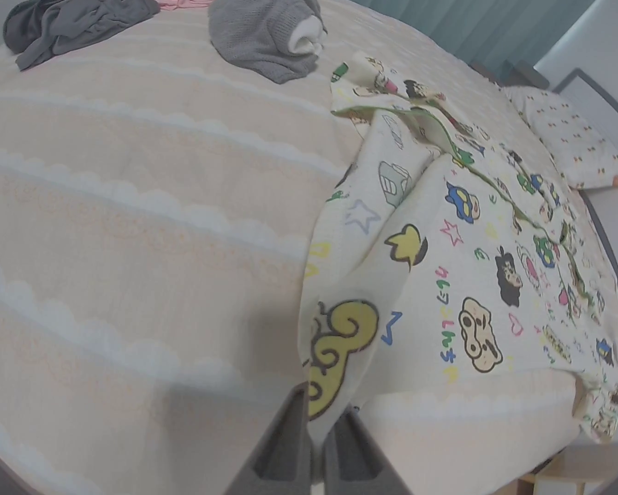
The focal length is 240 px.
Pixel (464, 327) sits 5 inches from the camera.
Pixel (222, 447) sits 3 inches from the camera.
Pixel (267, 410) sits 4 inches from the camera.
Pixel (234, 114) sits 7 inches from the camera.
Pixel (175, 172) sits 5 inches from the camera.
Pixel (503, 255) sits 7 inches from the camera.
